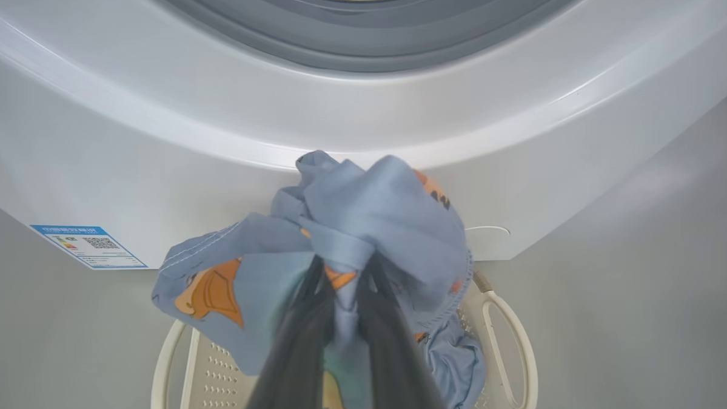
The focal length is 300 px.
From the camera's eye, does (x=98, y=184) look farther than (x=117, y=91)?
Yes

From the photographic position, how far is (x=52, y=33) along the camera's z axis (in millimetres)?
130

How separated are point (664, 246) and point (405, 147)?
0.610 metres

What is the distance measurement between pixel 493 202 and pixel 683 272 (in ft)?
1.645

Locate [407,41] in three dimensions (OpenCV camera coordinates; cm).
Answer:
(2.4, -9.0, 16.5)

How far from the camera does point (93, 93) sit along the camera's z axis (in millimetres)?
156

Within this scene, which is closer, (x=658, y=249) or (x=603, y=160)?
(x=603, y=160)

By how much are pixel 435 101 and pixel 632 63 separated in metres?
0.120

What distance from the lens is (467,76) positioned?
0.188 metres

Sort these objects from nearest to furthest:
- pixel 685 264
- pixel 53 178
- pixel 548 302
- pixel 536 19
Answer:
1. pixel 536 19
2. pixel 53 178
3. pixel 548 302
4. pixel 685 264

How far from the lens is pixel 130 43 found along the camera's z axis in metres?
0.143

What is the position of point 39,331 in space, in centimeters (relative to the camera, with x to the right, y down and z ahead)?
(-36.6, 14.3, 30.9)

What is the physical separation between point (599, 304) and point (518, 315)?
0.467 ft

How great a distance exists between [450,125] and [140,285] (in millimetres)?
398

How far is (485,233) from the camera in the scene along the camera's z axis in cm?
36.1

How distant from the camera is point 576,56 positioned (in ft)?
0.591

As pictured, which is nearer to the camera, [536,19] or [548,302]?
[536,19]

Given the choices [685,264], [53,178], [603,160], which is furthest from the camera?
[685,264]

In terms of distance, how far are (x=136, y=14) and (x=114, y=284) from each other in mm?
350

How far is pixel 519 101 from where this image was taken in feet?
0.671

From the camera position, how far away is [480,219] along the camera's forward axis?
1.070 feet

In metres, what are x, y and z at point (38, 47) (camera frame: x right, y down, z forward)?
(-0.161, -0.078, 0.133)

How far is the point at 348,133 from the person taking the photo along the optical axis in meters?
0.217
